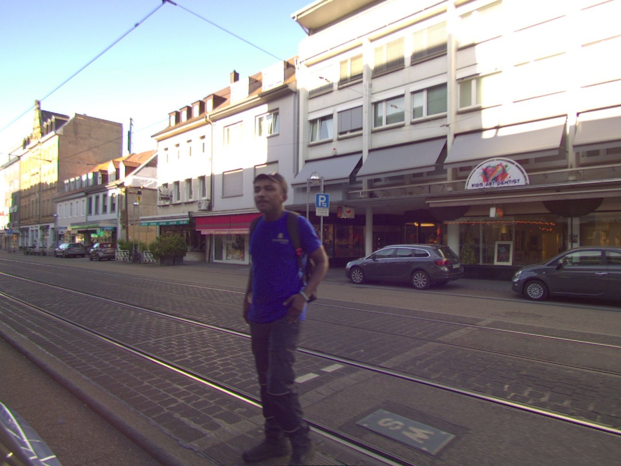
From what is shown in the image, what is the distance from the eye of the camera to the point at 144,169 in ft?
139

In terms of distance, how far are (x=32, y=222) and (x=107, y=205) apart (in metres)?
30.4

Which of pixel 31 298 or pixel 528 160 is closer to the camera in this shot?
pixel 31 298

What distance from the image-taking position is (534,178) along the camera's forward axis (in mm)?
14533

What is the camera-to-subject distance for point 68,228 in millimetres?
51223

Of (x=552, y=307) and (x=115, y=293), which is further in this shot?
(x=115, y=293)

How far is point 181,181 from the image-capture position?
3200 cm

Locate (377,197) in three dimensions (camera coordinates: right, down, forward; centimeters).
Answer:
(341, -176, 1940)

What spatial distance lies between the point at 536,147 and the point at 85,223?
159 ft

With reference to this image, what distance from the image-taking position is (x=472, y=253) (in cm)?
1619

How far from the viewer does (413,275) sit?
1330 centimetres

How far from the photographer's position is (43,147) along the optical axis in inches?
2394

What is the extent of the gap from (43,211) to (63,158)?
976 centimetres

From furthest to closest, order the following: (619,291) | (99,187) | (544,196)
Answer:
1. (99,187)
2. (544,196)
3. (619,291)

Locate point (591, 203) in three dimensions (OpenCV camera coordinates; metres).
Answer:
(9.52, -0.96, 12.77)

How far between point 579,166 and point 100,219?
147 ft

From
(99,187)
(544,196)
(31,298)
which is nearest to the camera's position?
(31,298)

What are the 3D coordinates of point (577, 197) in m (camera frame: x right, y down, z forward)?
(8.54, -1.09, 12.09)

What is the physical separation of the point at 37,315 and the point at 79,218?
1855 inches

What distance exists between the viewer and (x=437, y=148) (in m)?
16.7

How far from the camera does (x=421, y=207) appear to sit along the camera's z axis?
748 inches

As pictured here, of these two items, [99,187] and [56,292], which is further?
[99,187]

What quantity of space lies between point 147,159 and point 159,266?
69.5 feet
